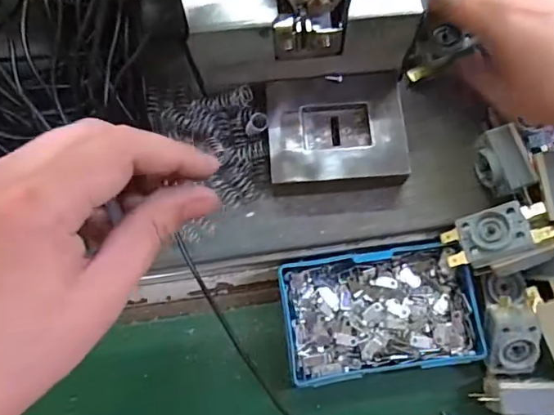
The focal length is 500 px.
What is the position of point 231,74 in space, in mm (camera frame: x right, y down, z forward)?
(-26, -78, 292)

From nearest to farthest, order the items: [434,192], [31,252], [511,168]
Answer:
1. [31,252]
2. [511,168]
3. [434,192]

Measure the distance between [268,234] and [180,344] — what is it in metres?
0.093

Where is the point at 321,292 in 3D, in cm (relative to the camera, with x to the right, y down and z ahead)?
(2.8, 5.3, 31.5)

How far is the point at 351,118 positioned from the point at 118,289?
0.587ft

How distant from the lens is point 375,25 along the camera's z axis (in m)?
0.265

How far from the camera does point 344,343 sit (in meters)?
0.309

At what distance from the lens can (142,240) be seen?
0.193 meters

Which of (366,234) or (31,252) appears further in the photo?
(366,234)

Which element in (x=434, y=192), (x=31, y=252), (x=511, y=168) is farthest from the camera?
(x=434, y=192)

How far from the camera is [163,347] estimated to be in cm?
32.7

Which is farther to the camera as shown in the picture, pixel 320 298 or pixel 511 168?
pixel 320 298

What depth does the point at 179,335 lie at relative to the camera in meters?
0.327

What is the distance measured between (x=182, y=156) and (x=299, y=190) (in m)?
0.112

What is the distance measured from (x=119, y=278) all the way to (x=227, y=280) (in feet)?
0.489

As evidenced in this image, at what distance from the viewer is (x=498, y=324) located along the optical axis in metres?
0.291

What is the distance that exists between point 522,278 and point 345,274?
10.9 cm

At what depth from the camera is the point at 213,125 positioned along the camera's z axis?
12.38 inches

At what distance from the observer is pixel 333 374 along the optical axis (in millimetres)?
300

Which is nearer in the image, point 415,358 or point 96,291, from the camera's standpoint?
point 96,291

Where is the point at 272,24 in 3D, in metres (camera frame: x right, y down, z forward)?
(-0.002, -0.093, 0.252)

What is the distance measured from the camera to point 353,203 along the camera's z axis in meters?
0.310

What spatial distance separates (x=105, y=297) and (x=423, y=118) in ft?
0.755
